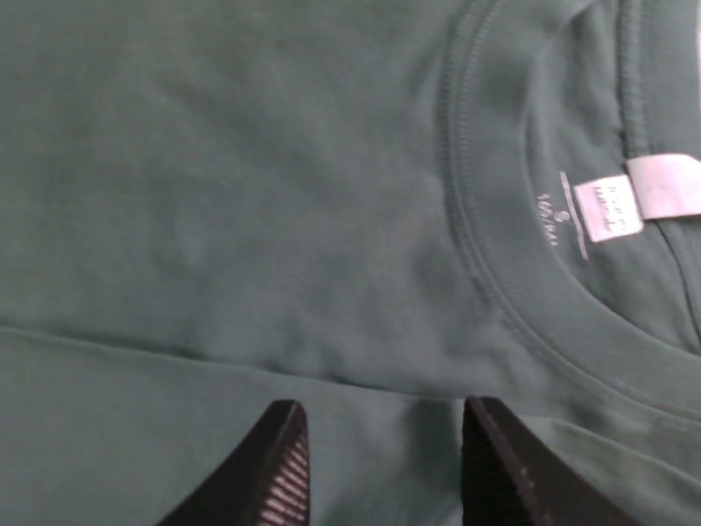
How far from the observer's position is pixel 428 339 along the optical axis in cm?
22.1

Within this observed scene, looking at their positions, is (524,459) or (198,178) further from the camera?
(198,178)

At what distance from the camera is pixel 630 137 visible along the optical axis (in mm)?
228

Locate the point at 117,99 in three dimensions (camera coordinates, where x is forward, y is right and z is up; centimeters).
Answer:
(21.2, -7.3, 5.1)

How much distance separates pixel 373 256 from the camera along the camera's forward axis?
22.0 cm

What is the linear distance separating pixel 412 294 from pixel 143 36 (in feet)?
0.39

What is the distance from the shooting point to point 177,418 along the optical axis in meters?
0.21

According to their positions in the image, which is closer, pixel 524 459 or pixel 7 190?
pixel 524 459

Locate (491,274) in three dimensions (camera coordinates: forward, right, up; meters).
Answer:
(0.222, 0.048, -0.004)

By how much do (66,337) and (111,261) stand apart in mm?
28

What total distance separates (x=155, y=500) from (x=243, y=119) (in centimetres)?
12.6

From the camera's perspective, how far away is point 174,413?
214mm

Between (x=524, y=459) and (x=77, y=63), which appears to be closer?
(x=524, y=459)

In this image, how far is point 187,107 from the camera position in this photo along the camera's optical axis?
0.702 ft

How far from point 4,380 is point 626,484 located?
0.663 ft

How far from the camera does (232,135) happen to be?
0.21 m

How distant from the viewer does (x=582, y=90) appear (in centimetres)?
22.6

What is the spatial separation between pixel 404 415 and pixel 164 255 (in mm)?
94

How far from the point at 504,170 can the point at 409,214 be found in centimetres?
3.5

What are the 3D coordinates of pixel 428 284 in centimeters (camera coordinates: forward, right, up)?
(22.1, 2.6, -0.7)

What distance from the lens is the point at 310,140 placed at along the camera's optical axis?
0.22m
